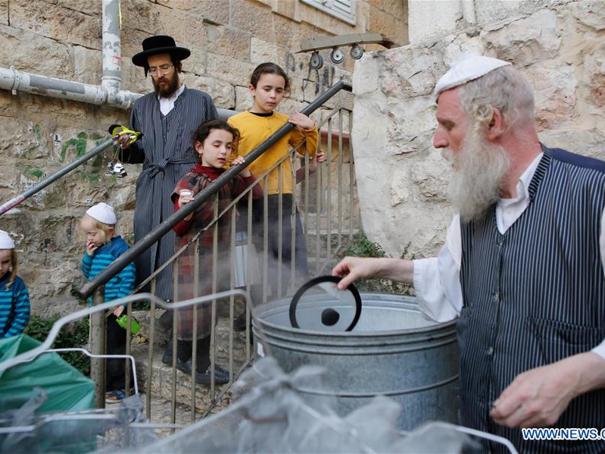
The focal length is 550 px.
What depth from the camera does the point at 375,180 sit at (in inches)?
143

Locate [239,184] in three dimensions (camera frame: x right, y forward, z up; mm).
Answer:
(-390, 3442, 263)

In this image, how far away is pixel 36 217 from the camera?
447cm

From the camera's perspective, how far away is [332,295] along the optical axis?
2.08 metres

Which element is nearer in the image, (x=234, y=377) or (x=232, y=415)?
(x=232, y=415)

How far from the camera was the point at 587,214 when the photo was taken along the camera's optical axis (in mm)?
1469

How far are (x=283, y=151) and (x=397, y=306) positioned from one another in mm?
1889

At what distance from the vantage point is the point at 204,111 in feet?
12.9

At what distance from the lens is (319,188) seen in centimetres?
397

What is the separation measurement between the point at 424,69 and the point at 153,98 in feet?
6.29

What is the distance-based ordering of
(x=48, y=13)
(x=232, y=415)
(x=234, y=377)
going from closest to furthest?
1. (x=232, y=415)
2. (x=234, y=377)
3. (x=48, y=13)

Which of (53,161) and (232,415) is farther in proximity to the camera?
(53,161)

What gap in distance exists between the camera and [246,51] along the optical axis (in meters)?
6.02

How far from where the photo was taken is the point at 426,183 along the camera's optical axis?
3.35m

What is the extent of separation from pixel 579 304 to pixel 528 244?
0.21m

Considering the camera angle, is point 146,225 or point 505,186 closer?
point 505,186

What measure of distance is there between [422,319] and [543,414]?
796 mm

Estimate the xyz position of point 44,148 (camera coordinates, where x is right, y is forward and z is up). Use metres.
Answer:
(-2.09, 4.48, 0.64)

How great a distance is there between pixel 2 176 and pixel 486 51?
357 cm

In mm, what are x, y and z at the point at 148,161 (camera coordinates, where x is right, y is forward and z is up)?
(-1076, 3880, 456)

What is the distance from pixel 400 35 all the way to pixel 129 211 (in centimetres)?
481

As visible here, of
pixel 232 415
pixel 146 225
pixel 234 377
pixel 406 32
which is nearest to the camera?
pixel 232 415

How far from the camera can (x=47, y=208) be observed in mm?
4545
